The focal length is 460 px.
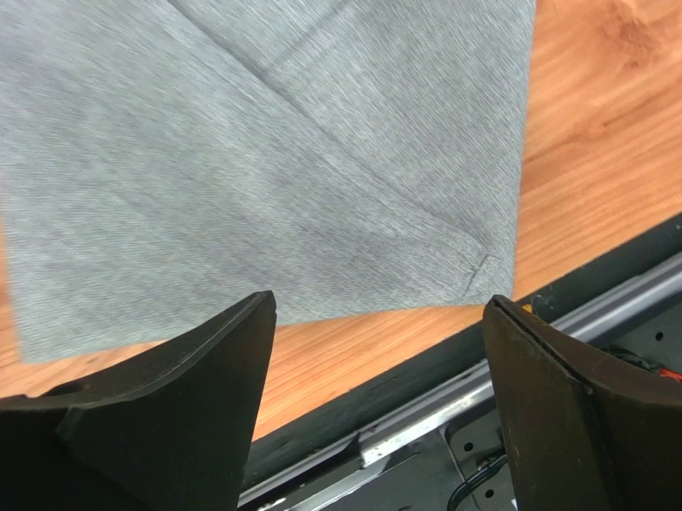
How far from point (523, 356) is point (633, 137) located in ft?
0.697

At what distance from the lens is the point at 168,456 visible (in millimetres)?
81

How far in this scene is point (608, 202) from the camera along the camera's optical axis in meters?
0.255

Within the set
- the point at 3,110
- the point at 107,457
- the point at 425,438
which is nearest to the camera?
the point at 107,457

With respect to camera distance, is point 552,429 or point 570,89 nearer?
point 552,429

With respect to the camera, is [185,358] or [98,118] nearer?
[185,358]

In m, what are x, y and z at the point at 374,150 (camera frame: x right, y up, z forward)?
(0.017, 0.052, 0.227)

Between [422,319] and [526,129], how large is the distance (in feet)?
0.385

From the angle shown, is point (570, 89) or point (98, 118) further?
point (570, 89)

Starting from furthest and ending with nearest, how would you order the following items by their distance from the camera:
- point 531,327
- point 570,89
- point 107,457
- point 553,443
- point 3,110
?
point 570,89 → point 3,110 → point 531,327 → point 553,443 → point 107,457

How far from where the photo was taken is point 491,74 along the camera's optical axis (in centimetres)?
22.6

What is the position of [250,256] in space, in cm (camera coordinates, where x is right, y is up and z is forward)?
(-4.4, 0.0, 22.9)

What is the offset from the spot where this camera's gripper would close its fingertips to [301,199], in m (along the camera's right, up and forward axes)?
(-0.031, 0.044, 0.077)

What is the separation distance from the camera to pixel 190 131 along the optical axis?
0.691ft

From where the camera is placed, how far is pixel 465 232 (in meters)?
0.245

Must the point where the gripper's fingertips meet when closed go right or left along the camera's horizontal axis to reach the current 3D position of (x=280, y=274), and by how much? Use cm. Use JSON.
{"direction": "left", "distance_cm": 4.2}

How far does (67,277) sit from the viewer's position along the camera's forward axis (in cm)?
21.7

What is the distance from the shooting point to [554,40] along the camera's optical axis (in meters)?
0.227

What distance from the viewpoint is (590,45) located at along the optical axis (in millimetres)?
231

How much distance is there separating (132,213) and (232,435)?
0.452ft

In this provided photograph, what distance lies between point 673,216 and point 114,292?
32.2cm

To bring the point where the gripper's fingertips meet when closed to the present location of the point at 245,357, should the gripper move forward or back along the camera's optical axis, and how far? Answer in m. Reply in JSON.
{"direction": "back", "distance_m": 0.027}

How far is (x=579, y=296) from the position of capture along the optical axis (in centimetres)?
28.0

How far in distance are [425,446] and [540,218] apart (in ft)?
0.491

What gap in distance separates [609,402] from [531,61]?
213 millimetres

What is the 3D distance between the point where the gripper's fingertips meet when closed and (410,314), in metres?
0.106

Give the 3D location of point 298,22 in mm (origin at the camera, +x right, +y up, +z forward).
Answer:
(-19, 105, 207)
